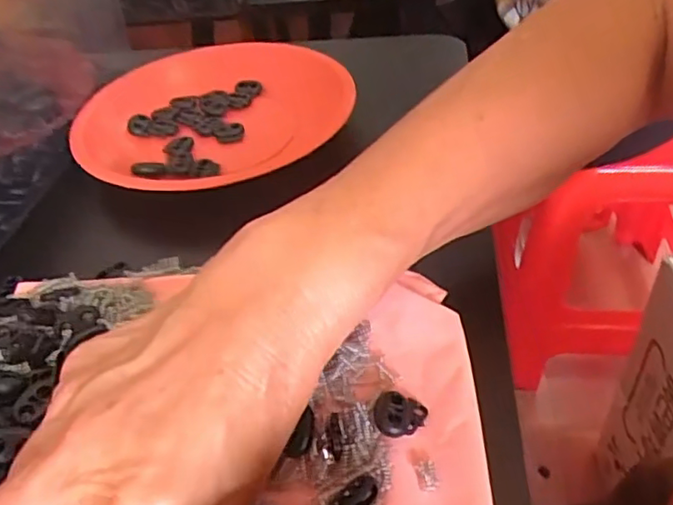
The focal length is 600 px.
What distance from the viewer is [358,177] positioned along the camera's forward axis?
0.230 m

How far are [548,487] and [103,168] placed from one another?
888 millimetres

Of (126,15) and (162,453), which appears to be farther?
(126,15)

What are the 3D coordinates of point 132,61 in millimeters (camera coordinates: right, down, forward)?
(-196, -183, 569)

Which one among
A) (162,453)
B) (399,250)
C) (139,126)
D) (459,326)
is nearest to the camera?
(162,453)

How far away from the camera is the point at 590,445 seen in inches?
38.34

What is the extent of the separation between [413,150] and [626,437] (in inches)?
31.42

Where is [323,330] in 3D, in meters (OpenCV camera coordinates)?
(-0.004, 0.027, 0.204)

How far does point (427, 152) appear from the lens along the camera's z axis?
0.776 feet

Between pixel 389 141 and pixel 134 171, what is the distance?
0.725 feet

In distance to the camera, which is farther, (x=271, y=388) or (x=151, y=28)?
(x=151, y=28)

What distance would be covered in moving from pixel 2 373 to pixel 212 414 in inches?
5.36

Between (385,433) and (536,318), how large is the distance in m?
0.809

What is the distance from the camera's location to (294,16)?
2.046ft

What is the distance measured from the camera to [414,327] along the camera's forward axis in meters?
0.279

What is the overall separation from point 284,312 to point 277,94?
0.978 feet

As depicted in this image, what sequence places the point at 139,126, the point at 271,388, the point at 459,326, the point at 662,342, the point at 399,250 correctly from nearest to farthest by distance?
1. the point at 271,388
2. the point at 399,250
3. the point at 459,326
4. the point at 139,126
5. the point at 662,342

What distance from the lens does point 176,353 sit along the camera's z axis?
0.630 ft

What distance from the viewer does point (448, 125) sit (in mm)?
242

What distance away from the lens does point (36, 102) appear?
397 millimetres

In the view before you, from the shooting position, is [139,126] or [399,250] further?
[139,126]

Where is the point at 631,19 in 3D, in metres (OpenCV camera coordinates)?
(0.125, -0.098, 0.252)

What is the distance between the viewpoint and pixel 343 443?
0.239 metres
